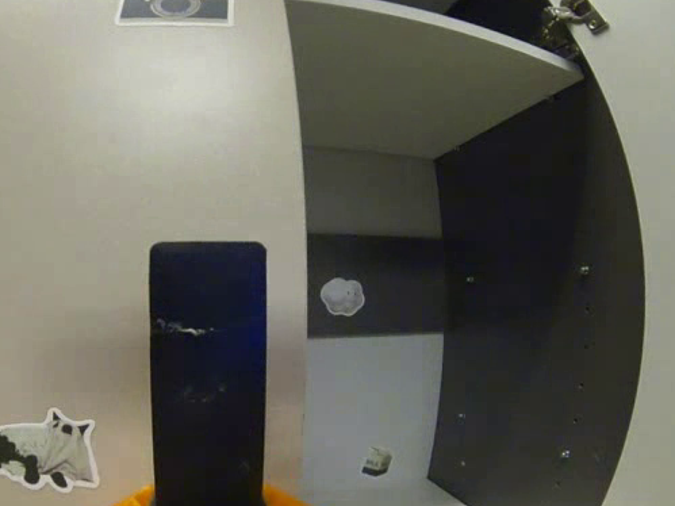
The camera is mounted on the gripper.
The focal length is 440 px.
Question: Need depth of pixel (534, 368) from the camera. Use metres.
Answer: 0.336

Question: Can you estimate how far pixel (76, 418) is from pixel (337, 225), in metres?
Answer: 0.363

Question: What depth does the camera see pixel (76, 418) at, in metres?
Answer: 0.110

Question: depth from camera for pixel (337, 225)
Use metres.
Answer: 0.451

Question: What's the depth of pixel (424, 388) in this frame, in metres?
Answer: 0.471

